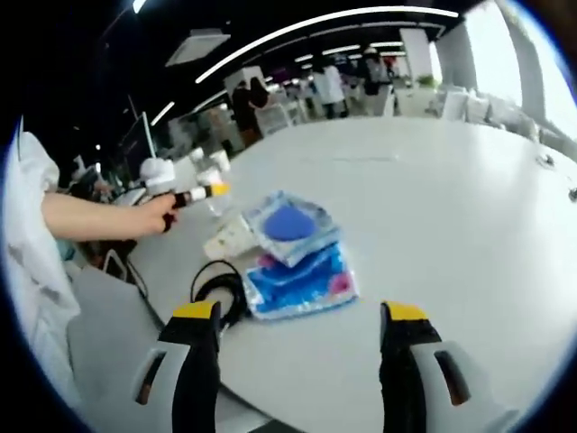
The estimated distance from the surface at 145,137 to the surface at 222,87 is 476.2 cm.
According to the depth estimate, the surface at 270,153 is 76.3 cm from the camera.
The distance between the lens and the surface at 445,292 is 16.9 cm.
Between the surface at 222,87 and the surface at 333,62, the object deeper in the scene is the surface at 222,87.
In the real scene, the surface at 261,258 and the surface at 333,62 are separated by 333.0 cm, point to point.
